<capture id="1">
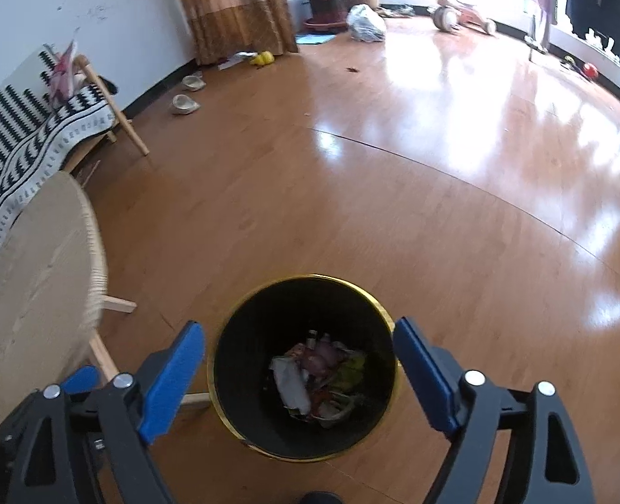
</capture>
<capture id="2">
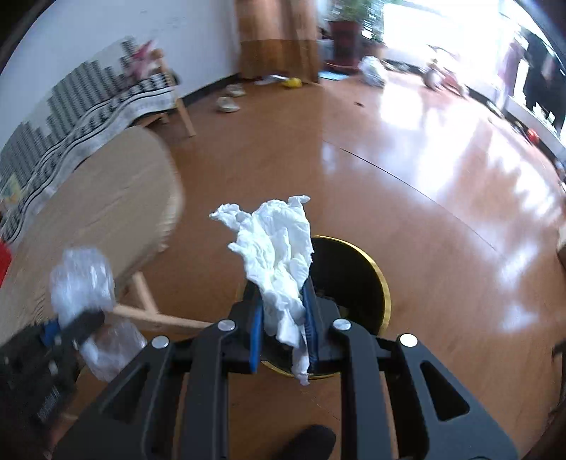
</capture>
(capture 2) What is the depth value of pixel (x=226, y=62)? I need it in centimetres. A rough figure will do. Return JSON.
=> {"result_cm": 158}
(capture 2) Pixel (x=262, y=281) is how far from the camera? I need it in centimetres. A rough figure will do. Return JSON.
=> {"result_cm": 9}
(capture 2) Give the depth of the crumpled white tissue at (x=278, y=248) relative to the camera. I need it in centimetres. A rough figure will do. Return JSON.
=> {"result_cm": 11}
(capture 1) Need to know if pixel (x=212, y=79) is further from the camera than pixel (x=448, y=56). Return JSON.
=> {"result": true}
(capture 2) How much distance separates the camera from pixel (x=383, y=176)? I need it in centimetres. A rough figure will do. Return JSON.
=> {"result_cm": 79}
